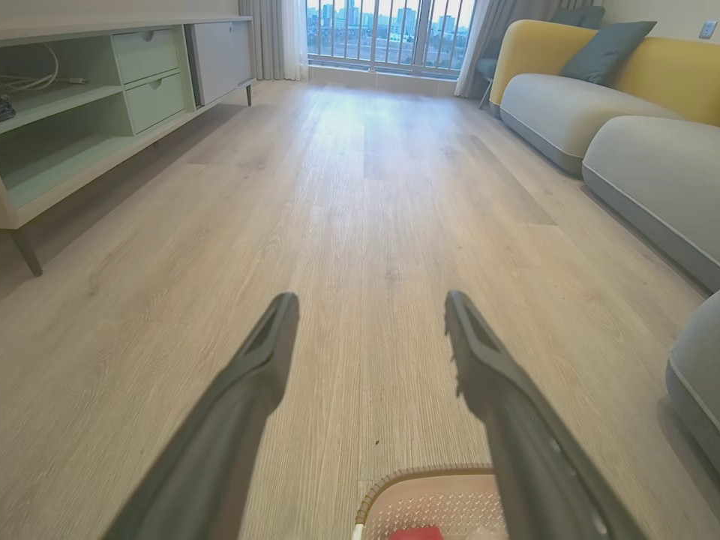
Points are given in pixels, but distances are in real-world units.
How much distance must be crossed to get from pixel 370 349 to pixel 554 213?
1053 mm

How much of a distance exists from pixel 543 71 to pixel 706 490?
9.146ft

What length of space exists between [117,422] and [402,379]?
0.49m

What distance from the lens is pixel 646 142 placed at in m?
1.25

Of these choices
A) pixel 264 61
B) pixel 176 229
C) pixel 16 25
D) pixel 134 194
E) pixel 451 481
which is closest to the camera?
pixel 451 481

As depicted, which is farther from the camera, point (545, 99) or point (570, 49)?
point (570, 49)

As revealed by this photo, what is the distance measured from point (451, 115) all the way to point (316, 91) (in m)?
1.16

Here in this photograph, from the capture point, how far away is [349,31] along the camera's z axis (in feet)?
11.23

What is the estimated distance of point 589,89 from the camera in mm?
1886

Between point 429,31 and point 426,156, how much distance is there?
7.911 feet

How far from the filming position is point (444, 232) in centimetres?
122.7

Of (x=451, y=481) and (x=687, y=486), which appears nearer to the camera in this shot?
(x=451, y=481)

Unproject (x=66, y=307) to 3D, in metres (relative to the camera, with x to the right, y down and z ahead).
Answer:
(-0.645, 0.083, 0.827)

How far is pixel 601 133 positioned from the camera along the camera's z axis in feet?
4.94

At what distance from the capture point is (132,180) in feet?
4.53

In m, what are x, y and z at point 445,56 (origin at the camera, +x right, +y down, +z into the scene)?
(0.870, -2.182, 3.604)

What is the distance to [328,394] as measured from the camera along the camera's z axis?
687mm

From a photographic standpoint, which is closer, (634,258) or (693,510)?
(693,510)

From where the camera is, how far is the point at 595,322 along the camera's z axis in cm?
88.6

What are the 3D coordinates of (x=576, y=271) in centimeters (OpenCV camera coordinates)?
(65.5, 0.6, 107.1)

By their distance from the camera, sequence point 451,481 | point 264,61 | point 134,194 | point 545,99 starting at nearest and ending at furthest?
point 451,481 → point 134,194 → point 545,99 → point 264,61

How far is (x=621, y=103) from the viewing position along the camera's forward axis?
5.327 ft

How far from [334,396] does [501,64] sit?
293.4cm
